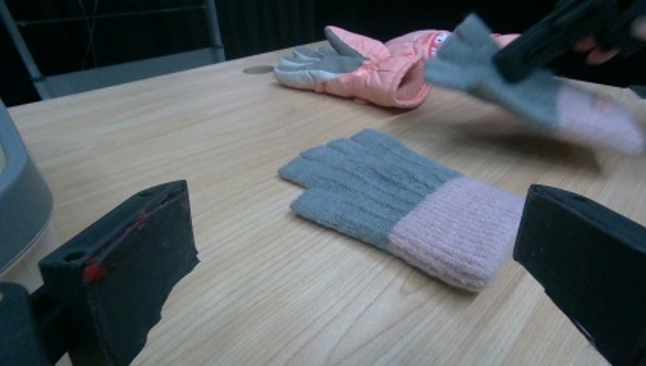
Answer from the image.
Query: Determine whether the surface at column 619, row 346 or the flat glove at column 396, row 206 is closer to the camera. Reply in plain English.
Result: The surface at column 619, row 346, by the look of it.
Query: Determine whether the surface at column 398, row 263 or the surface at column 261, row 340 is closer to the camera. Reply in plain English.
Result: The surface at column 261, row 340, by the look of it.
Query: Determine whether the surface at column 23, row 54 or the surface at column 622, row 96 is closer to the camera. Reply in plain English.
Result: The surface at column 622, row 96, by the look of it.
